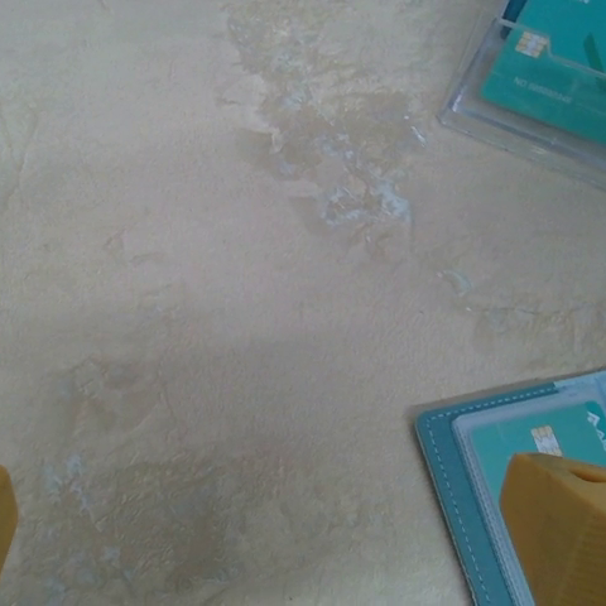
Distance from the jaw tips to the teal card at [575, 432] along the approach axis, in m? 0.072 metres
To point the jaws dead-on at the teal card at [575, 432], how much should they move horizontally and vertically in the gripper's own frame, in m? right: 0.119 metres, then down: 0.051 metres
